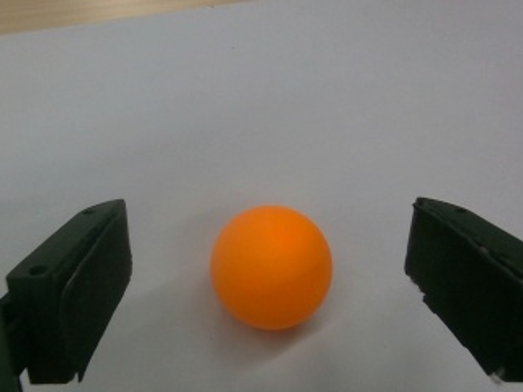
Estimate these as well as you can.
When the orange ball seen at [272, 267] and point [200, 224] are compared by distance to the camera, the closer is the orange ball seen at [272, 267].
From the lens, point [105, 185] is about 14.5 cm away.
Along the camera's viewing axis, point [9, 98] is 16.1 cm out.
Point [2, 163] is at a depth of 14.1 cm.
